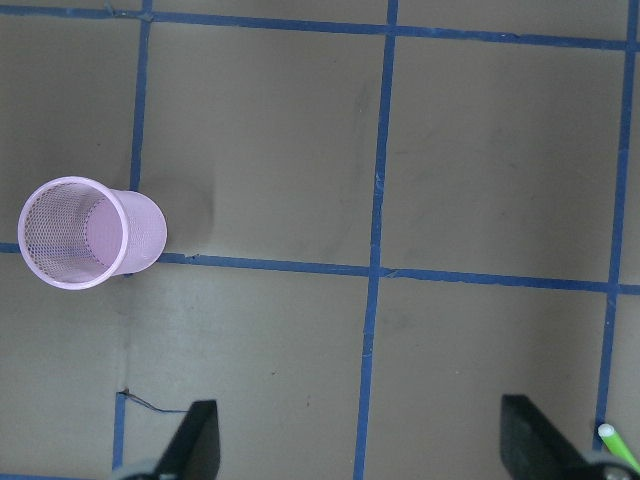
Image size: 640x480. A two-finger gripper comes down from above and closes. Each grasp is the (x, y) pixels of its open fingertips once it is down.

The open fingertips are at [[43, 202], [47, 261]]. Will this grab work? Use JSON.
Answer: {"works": false, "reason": "finger_hits_object"}

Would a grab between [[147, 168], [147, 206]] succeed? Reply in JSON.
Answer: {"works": false, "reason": "finger_hits_object"}

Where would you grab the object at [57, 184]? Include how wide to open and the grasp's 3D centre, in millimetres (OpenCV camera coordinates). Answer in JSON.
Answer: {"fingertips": [[105, 167], [105, 205]], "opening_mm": 33, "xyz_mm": [-186, -46, 400]}

